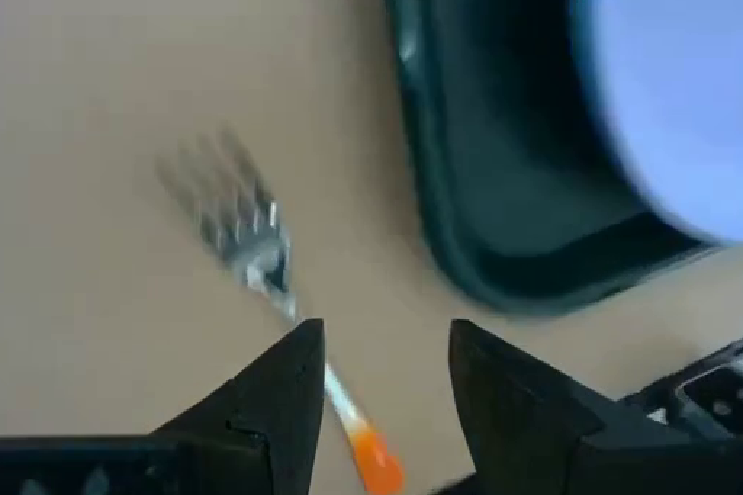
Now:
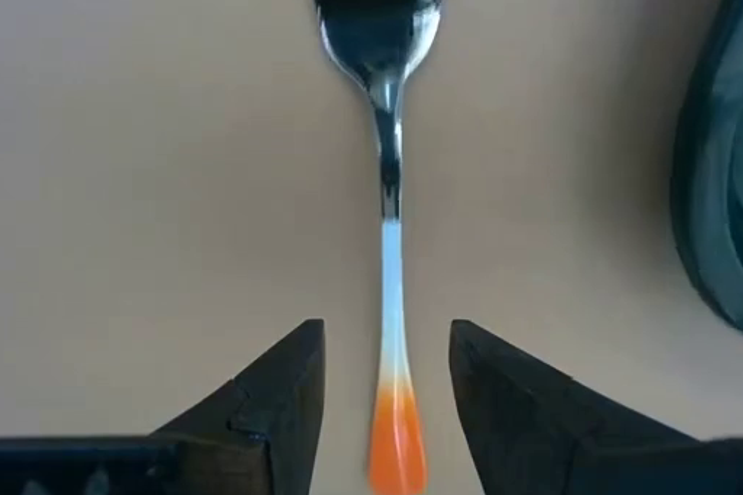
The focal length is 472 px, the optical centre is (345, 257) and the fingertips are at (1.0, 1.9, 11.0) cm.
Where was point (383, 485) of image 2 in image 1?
[375, 489]
